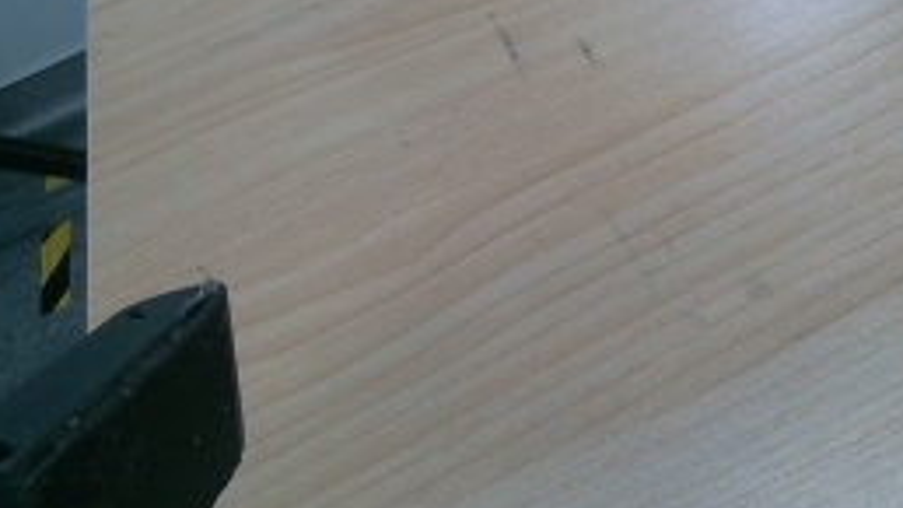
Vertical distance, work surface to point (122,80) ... 0 millimetres
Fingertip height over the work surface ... 60 millimetres
